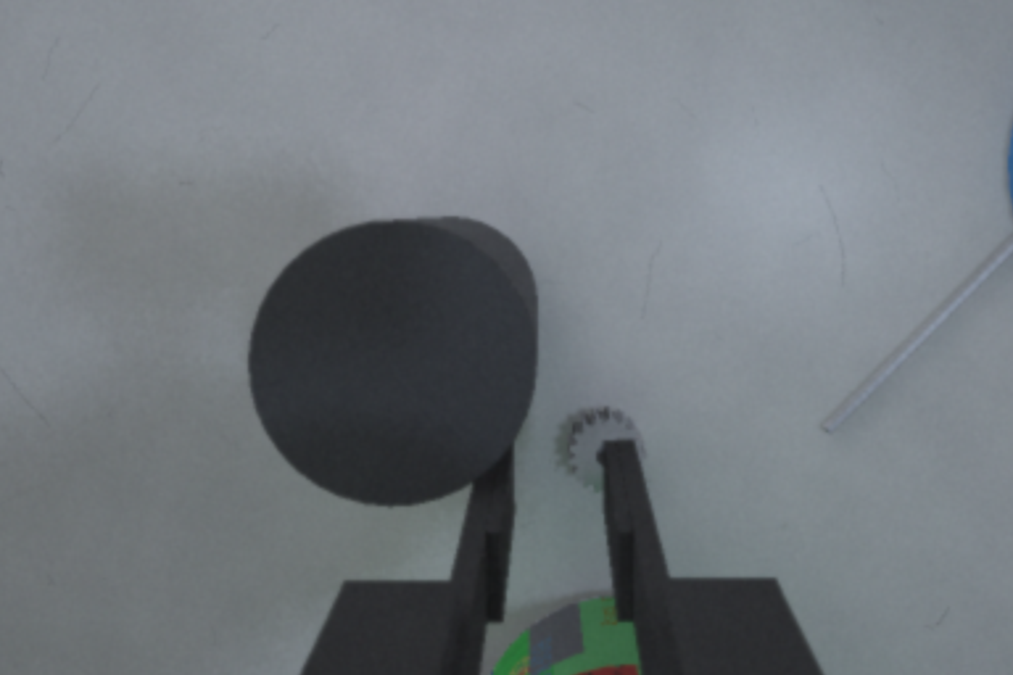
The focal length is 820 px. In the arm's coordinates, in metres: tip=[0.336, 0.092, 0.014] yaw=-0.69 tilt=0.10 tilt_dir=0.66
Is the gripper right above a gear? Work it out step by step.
Gear: pixel (594, 436)
Where the gripper would land: (553, 402)
Gap right in the image ≈ 0.010 m
Gap up in the image ≈ -0.006 m
Image right, in the arm's axes = (cos(yaw), sin(yaw)) = (cos(-0.69), sin(-0.69)) = (0.771, -0.637)
Image up, in the arm's axes = (-sin(yaw), cos(yaw)) = (0.637, 0.771)
Move = gap right × image right + gap up × image up = 0.010 × (0.771, -0.637) + (-0.006) × (0.637, 0.771) = (0.004, -0.011) m
Goal = tip + move = (0.336, 0.092) + (0.004, -0.011) = (0.340, 0.081) m
Distance to move = √(0.004² + (-0.011)²) = 0.012 m
Lined up (within 0.02 m)? 0.012 < 0.02, so yes
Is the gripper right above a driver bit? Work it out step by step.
Driver bit: pixel (924, 333)
Where the gripper would land: (553, 402)
Gap right in the image ≈ 0.097 m
Gap up in the image ≈ 0.018 m
Image right, in the arm's axes = (cos(yaw), sin(yaw)) = (cos(-0.69), sin(-0.69)) = (0.771, -0.637)
Image up, in the arm's axes = (-sin(yaw), cos(yaw)) = (0.637, 0.771)
Move = gap right × image right + gap up × image up = 0.097 × (0.771, -0.637) + 0.018 × (0.637, 0.771) = (0.086, -0.048) m
Goal = tip + move = (0.336, 0.092) + (0.086, -0.048) = (0.422, 0.044) m
Distance to move = √(0.086² + (-0.048)²) = 0.098 m
Lined up (within 0.02 m)? 0.098 ≥ 0.02, so no
